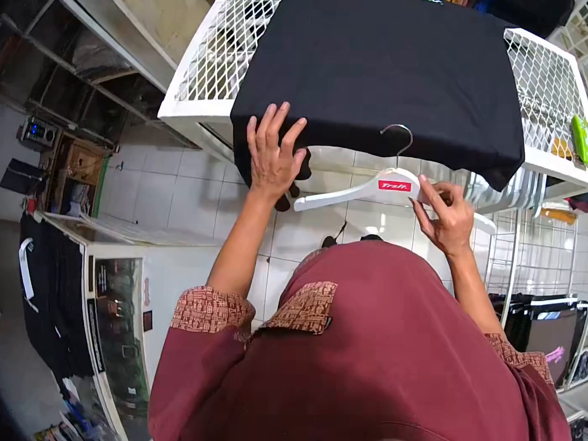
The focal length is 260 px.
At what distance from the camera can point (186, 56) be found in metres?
0.463

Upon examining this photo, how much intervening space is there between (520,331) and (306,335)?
76.7cm

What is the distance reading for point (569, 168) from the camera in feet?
0.910

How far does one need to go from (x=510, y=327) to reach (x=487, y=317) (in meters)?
0.484

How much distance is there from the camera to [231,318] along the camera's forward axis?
35.8 centimetres

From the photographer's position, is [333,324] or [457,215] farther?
[457,215]

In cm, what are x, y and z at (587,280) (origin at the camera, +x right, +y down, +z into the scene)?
(158.4, 38.8, 69.3)

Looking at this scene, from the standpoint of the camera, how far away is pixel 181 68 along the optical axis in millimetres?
461

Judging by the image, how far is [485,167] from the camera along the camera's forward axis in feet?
1.127

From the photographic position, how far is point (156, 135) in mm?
1706

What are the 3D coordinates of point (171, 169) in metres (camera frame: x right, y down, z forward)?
(-0.887, -0.340, 1.678)

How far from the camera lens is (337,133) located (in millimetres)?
386

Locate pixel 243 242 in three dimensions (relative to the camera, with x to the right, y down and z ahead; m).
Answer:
(-0.086, 0.037, 0.436)

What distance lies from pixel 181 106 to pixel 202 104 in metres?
0.055

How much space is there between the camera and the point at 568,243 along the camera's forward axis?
151.0 centimetres

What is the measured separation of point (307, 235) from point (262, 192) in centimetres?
108.4

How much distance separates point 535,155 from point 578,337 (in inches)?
41.10

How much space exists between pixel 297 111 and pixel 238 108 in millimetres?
109

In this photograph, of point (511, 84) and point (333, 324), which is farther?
point (511, 84)

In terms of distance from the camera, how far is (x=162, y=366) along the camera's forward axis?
23.1 centimetres
